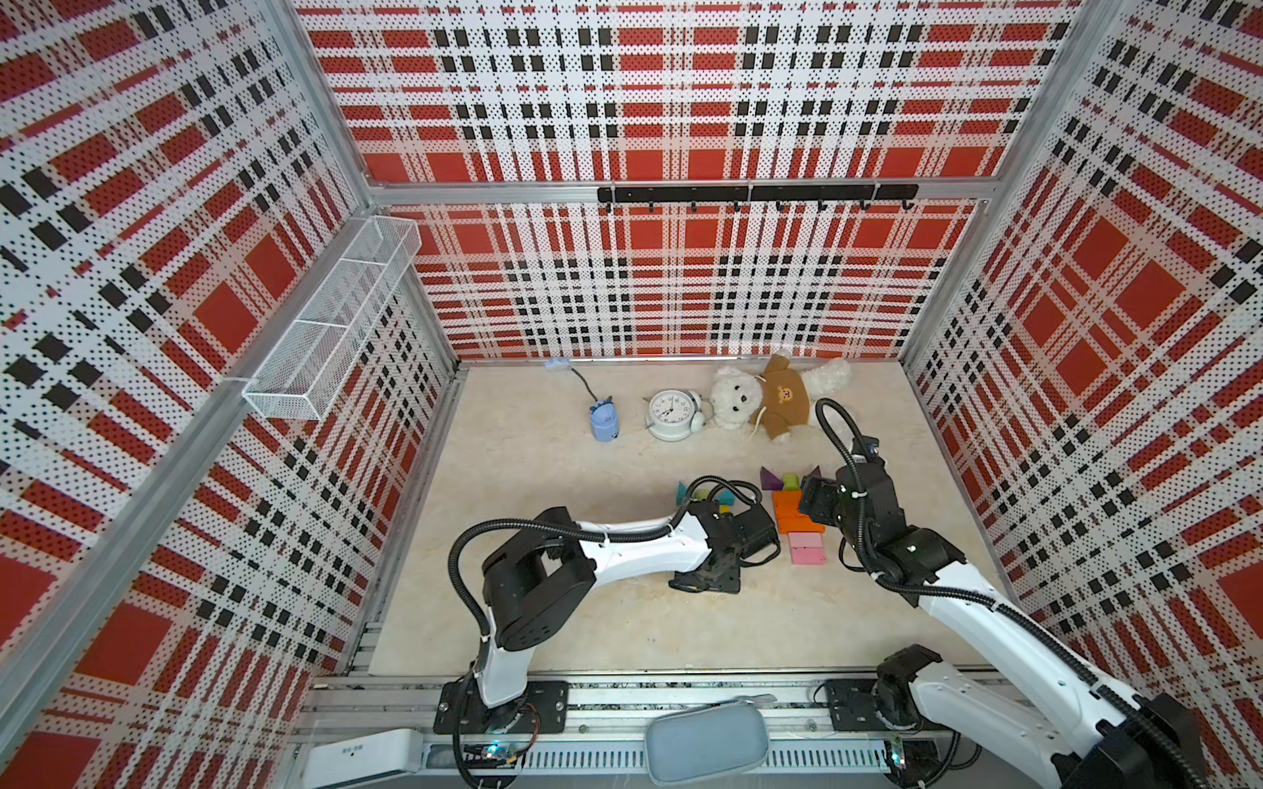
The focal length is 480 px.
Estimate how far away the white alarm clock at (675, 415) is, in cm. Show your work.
Real span ≈ 13.0 cm
Endpoints: (646, 415), (704, 415)
Span in pixels = 704 - 646 = 58 px
Distance = focal length · real span / span in pixels = 480 · 13.0 / 58 = 107.6 cm
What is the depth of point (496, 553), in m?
0.511
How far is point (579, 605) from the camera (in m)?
0.483
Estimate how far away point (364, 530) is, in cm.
92.4
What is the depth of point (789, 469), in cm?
105.0
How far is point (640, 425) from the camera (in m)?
1.113
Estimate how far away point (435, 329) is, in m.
1.162
